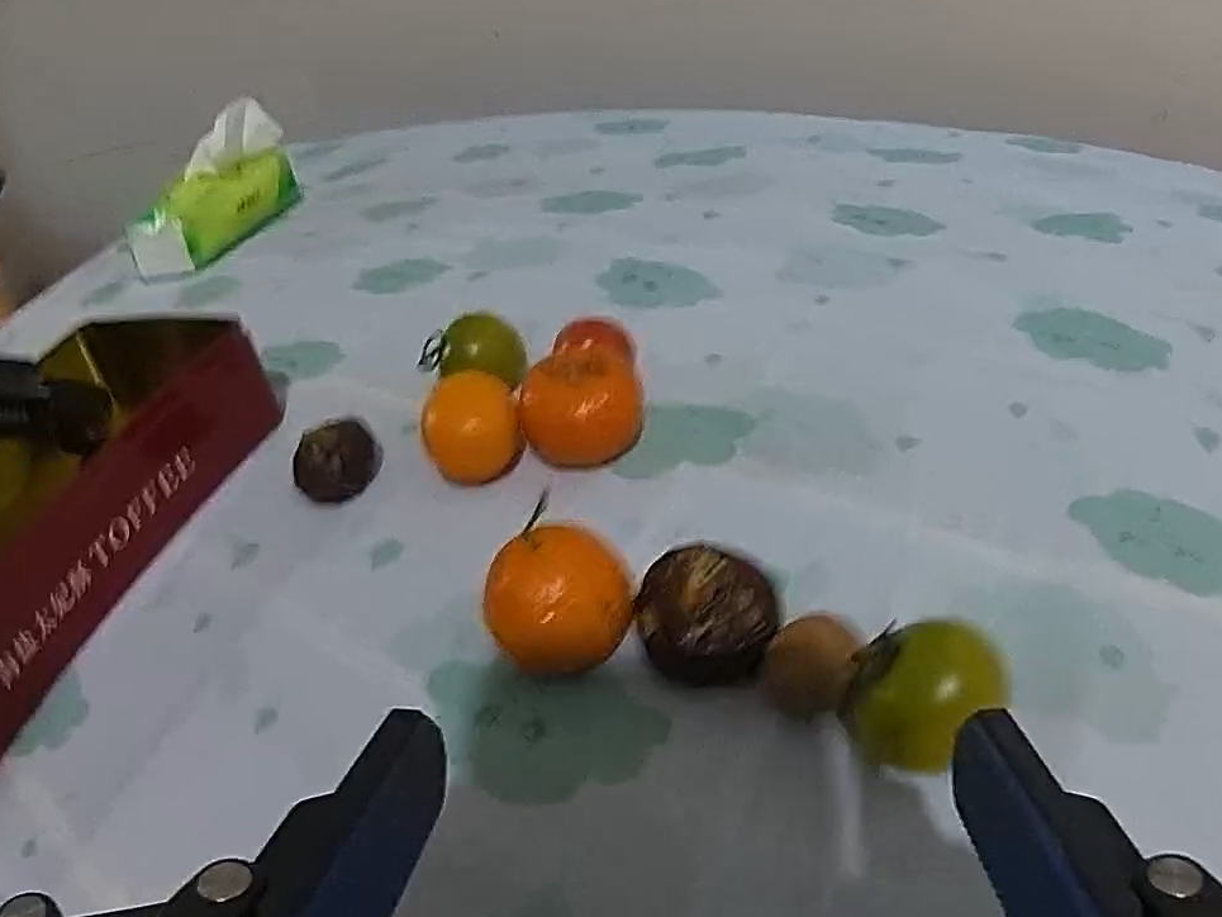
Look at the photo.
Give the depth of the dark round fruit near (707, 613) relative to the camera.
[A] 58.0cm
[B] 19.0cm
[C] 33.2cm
[B] 19.0cm
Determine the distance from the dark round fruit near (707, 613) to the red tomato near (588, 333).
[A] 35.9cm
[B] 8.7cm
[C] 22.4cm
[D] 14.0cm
[D] 14.0cm
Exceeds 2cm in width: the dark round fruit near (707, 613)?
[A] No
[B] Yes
[B] Yes
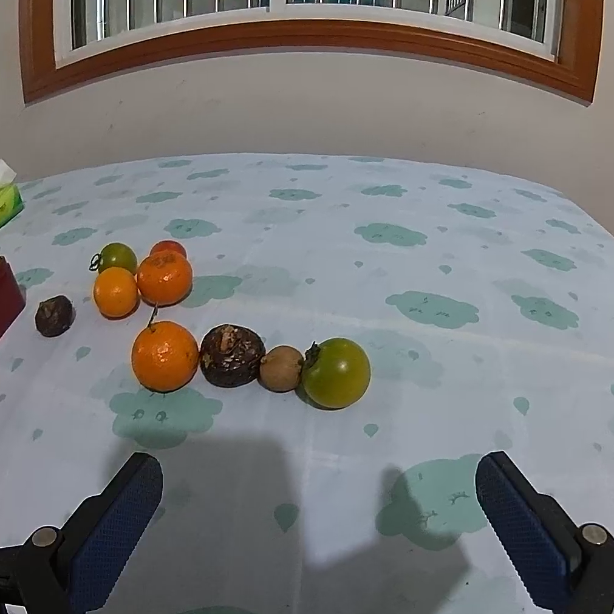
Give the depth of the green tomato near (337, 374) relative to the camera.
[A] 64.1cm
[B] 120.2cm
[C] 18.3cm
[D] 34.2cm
[C] 18.3cm
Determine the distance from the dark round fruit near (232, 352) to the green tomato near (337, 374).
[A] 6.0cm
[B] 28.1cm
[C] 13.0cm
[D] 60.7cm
[A] 6.0cm
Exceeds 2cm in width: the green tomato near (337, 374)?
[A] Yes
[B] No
[A] Yes
